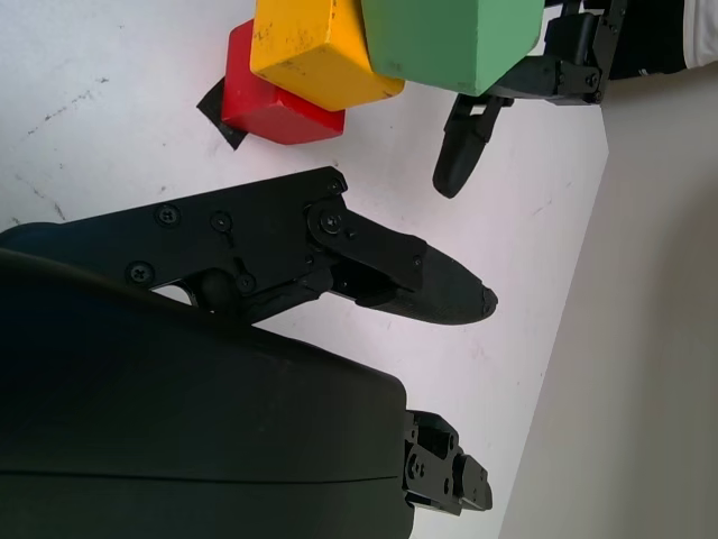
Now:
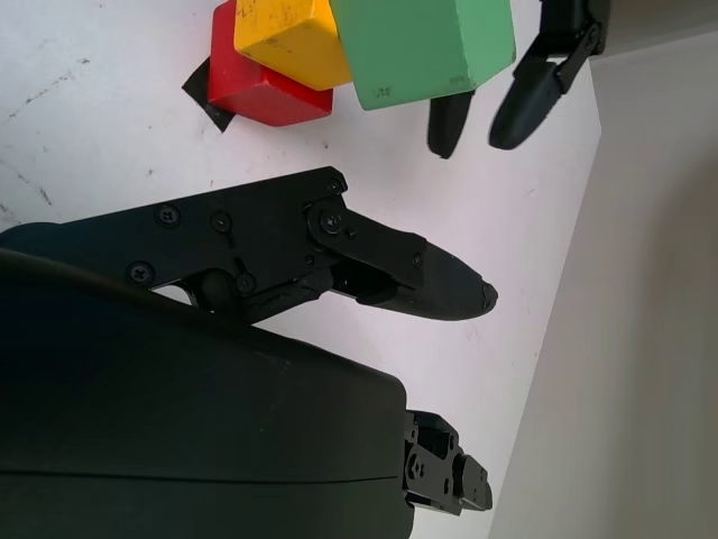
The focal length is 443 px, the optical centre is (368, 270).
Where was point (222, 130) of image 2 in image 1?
[234, 148]
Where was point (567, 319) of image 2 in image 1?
[572, 338]
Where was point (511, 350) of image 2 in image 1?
[516, 370]
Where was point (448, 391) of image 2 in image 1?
[452, 410]
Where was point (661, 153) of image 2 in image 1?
[668, 173]
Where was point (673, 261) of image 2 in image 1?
[681, 281]
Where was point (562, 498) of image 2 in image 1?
[567, 521]
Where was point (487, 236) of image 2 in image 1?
[494, 254]
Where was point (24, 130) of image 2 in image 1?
[41, 147]
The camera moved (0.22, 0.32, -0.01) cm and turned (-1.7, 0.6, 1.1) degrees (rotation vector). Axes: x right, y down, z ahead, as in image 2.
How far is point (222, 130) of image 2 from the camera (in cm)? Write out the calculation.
Match in image 1: (234, 148)
Lens distortion: small
With the camera's turn undone = (234, 148) rotated by (1.7, -0.6, -1.1) degrees = (225, 136)
Disparity in y = 136 - 130 = 6 px, too small to triangulate
Depth ≈ 23.7 cm
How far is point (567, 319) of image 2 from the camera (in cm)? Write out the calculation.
Match in image 1: (572, 338)
Lens distortion: small
With the camera's turn undone = (572, 338) rotated by (1.7, -0.6, -1.1) degrees = (567, 320)
Disparity in y = 320 - 319 = 1 px, too small to triangulate
Depth ≈ 95.3 cm
